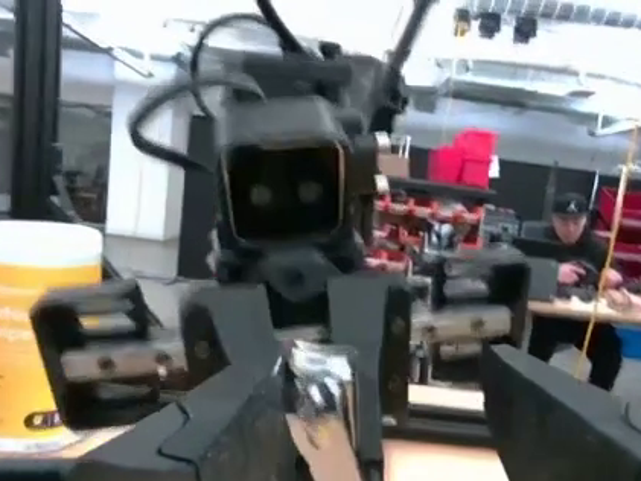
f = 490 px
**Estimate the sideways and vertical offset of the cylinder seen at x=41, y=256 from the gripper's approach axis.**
Left by 0.272 metres, down by 0.082 metres.

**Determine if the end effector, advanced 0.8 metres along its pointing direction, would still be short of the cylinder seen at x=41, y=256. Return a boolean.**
False

